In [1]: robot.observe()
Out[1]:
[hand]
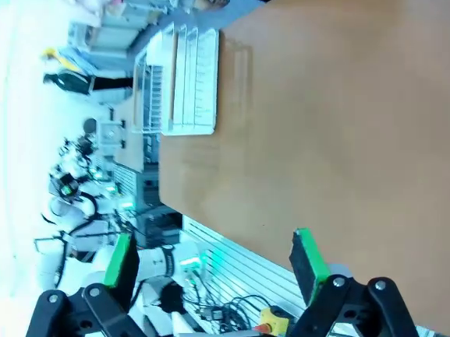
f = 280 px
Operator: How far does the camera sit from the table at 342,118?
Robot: 0.46 metres
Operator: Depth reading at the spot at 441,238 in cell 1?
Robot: 0.30 metres
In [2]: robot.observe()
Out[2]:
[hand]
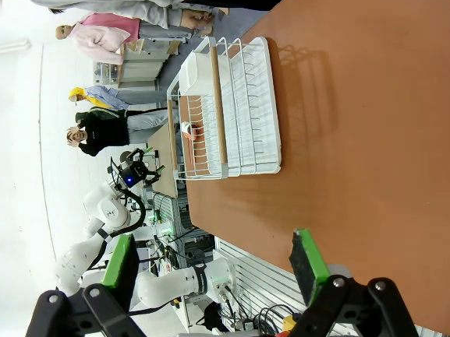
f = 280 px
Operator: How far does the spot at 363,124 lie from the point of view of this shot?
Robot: 0.41 metres
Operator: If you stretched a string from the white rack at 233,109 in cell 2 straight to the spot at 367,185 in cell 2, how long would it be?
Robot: 0.45 metres
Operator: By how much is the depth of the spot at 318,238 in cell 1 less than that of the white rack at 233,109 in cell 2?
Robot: 0.25 metres
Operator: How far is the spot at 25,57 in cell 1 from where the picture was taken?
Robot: 3.00 metres
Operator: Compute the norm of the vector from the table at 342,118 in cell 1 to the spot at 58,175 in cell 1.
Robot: 0.99 metres
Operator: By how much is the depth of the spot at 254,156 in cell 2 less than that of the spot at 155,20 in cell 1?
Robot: 3.04 metres
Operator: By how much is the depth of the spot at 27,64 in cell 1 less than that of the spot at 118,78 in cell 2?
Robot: 1.03 metres
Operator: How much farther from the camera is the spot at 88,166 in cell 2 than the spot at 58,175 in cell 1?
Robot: 2.79 metres
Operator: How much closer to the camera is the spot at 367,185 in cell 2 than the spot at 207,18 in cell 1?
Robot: 2.09 metres
